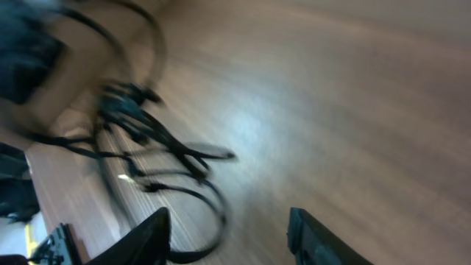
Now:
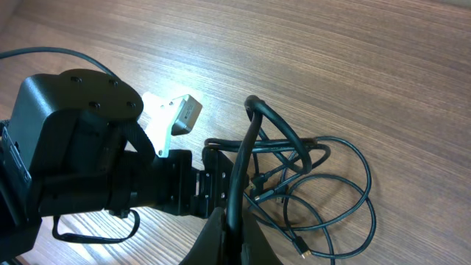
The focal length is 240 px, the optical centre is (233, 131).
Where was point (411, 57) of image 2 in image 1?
out of view
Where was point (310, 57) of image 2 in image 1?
[378, 105]
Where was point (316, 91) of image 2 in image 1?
[379, 141]
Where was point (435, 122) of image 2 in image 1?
out of view
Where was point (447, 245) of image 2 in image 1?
out of view
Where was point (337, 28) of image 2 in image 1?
[415, 80]
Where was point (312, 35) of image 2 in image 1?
[384, 84]
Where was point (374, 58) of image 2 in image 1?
[458, 117]
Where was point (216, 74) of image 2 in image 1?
[278, 107]
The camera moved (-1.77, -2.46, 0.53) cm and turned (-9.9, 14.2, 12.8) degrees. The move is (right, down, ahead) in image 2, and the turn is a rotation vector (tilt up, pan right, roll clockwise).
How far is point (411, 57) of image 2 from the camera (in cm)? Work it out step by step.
Same point in image 1: out of view, so can't triangulate
Estimated depth: about 36.9 cm
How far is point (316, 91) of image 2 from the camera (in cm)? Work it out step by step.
Same point in image 1: (379, 141)
Lens distortion: small
Without the rotation = (379, 141) rotated by (9.9, -14.2, -12.8) degrees = (303, 77)
Parallax in y = 77 - 91 = -14 px
Pixels from centre = 77 - 131 = -54 px
Depth = (focal length * move down - pixels from centre * move ahead) / parallax = (240 * (-2.46) - (-54) * 0.53) / (-14) = (-590.4 - (-28.62)) / (-14) = -561.78 / (-14) = 40.1 cm
